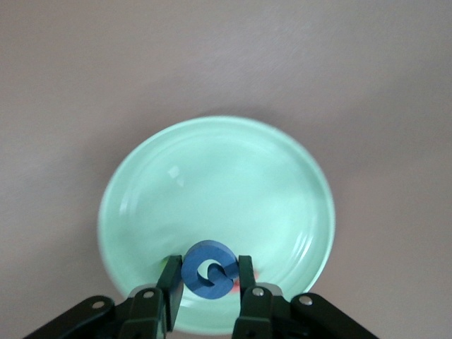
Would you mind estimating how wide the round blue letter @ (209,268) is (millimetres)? 29mm
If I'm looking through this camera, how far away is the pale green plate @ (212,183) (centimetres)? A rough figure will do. 24cm
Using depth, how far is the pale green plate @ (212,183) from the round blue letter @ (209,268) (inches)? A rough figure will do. 4in
